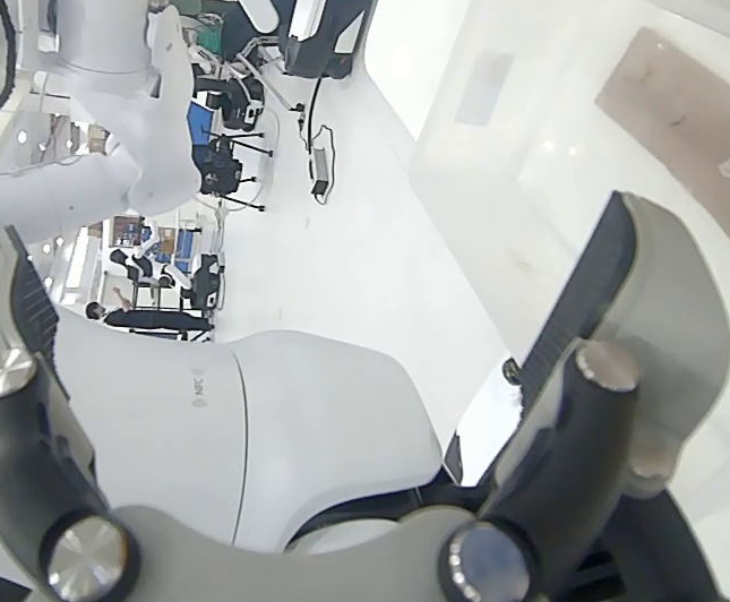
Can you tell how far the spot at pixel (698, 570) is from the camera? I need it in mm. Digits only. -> 84
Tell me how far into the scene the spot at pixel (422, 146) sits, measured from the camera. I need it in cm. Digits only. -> 44.2
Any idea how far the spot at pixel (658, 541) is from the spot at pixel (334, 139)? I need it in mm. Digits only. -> 2706
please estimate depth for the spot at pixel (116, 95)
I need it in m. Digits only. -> 0.400
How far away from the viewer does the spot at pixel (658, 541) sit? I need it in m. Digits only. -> 0.085
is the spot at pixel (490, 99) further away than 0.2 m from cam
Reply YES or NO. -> YES.
